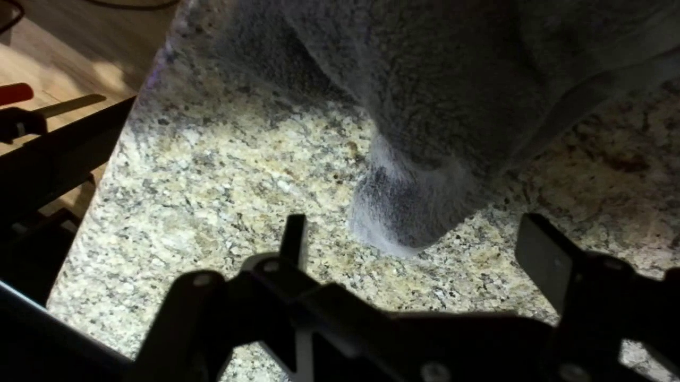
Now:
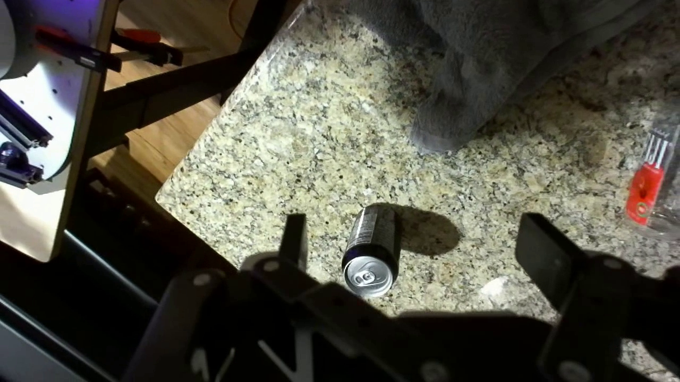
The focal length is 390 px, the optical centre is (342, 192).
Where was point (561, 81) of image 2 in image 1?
[571, 131]
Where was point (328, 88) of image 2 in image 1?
[225, 164]
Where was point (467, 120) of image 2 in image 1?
[421, 227]
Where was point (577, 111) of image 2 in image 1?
[601, 173]
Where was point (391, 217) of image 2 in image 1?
hidden
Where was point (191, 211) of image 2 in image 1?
[92, 320]
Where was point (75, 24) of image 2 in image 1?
out of view
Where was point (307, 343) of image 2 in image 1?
on the gripper
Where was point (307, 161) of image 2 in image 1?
[220, 257]
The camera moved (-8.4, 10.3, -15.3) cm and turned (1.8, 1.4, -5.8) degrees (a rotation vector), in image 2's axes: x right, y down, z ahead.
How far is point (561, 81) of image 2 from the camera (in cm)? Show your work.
Match in image 1: (571, 131)
Lens distortion: small
Corrected for the turn = (571, 131) rotated by (-1.8, -1.4, 5.8) degrees = (562, 167)
Parallax in y = 167 - 81 = 86 px
Pixels from centre = 167 - 192 = -25 px
Depth = (focal length · move down - pixels from centre · move ahead) / parallax = (390 · 10.3 - (-25) · (-15.3)) / 86 = (4017 - 382.5) / 86 = 3634.5 / 86 = 42.3 cm
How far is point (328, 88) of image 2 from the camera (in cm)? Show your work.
Match in image 1: (225, 164)
Lens distortion: small
Corrected for the turn = (225, 164) rotated by (-1.8, -1.4, 5.8) degrees = (218, 164)
Parallax in x = 218 - 328 = -110 px
Pixels from centre = 218 - 342 = -124 px
Depth = (focal length · move right - pixels from centre · move ahead) / parallax = (390 · (-8.4) - (-124) · (-15.3)) / (-110) = (-3276 - 1897.2) / (-110) = -5173.2 / (-110) = 47.0 cm
